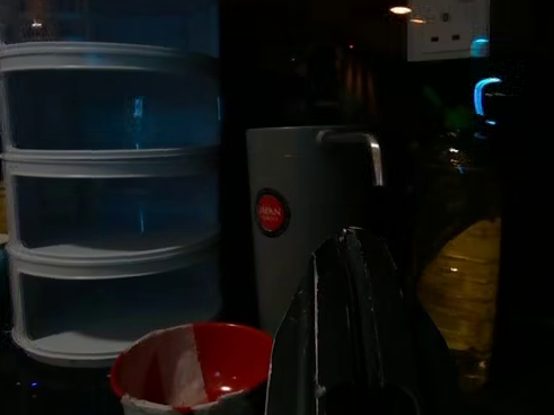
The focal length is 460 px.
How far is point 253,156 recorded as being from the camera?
1.510 feet

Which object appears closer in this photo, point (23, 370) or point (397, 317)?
point (397, 317)

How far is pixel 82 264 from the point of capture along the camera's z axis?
1.503 feet

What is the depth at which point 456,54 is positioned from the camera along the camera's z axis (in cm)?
44.6

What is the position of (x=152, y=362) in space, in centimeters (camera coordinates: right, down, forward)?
(-10.0, 12.5, 38.8)

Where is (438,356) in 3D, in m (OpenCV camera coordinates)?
(0.026, 0.024, 0.073)

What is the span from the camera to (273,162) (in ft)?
1.436

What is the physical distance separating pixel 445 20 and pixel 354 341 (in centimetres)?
45.8

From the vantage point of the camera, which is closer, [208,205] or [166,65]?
[166,65]

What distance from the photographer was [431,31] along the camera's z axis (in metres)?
0.454

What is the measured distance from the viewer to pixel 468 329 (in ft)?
1.394

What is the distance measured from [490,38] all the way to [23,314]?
0.551m

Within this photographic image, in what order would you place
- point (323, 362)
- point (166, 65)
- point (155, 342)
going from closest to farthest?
1. point (323, 362)
2. point (155, 342)
3. point (166, 65)

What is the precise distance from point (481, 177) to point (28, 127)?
0.455m

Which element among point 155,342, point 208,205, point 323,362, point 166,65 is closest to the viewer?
point 323,362

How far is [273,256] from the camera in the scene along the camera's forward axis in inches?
17.88

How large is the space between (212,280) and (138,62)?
0.931ft

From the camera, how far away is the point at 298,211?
1.412 ft

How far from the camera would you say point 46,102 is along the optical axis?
1.646 ft

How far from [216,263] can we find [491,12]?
420 mm

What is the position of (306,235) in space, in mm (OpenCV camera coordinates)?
(28, 25, 434)

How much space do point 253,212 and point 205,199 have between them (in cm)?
14.7

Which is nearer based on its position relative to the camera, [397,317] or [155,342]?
[397,317]
